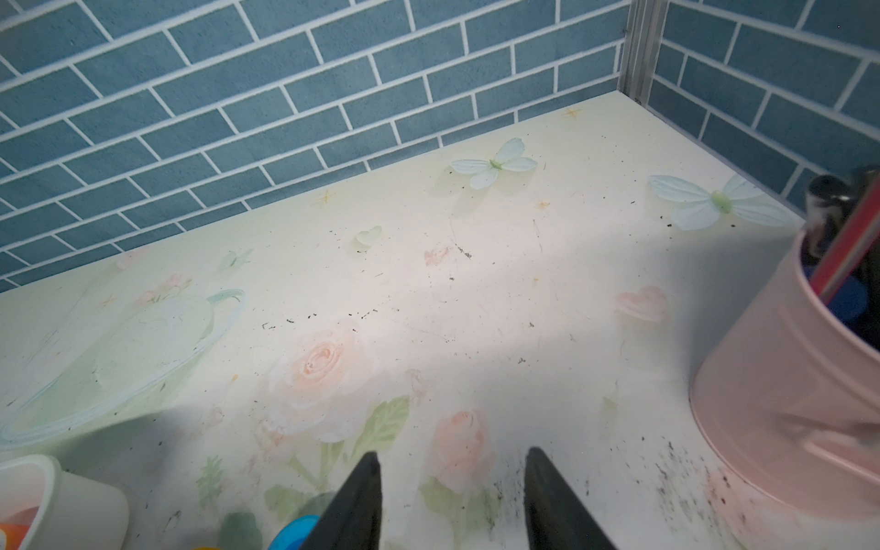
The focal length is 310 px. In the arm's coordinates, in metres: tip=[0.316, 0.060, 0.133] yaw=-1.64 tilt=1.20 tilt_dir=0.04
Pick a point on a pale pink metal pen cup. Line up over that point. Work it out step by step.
Pale pink metal pen cup: at (786, 404)
Where the gripper would land: (499, 520)
Error right in the image ≈ 0.133 m
Error up in the image ≈ 0.027 m
Image right, in the arm's axes = (cos(yaw), sin(yaw)) = (cos(-1.64), sin(-1.64)) = (-0.069, -0.998)
Image up, in the arm's axes = (-sin(yaw), cos(yaw)) = (0.998, -0.069)
Move = error right · image right + error up · image up = 0.133 · (-0.069, -0.998) + 0.027 · (0.998, -0.069) = (0.018, -0.135) m
Target = tip + move = (0.316, 0.060) + (0.018, -0.135) = (0.334, -0.075) m
Length of the move = √(0.018² + (-0.135)²) = 0.136 m
Lined up to begin with (within 0.02 m)? 0.136 ≥ 0.02, so no
